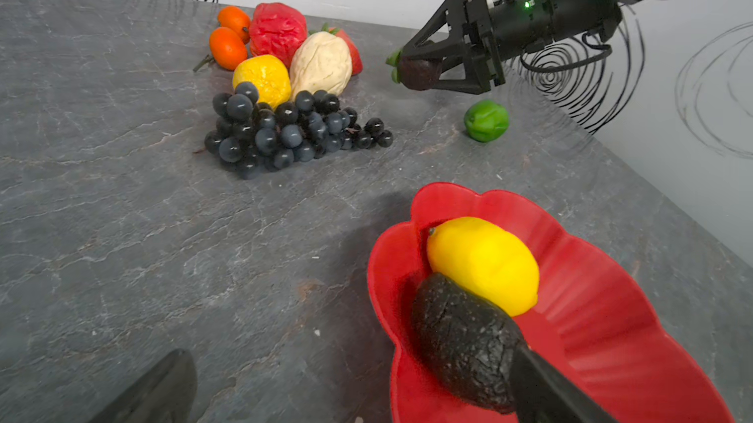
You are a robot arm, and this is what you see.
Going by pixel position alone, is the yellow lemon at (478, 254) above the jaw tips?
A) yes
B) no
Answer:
A)
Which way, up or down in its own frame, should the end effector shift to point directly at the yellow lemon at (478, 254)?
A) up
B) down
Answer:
B)
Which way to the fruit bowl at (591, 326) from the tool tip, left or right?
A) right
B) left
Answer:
A)
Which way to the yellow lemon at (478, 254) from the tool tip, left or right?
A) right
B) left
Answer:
A)
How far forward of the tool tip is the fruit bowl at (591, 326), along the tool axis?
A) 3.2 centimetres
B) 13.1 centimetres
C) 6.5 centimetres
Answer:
B)
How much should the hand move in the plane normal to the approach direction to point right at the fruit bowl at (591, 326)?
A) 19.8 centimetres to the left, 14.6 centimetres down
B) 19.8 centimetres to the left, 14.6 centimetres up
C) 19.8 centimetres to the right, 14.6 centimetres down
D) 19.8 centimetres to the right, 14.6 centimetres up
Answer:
C)
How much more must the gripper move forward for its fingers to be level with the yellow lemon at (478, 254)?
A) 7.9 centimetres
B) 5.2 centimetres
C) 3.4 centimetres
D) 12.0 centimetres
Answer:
D)
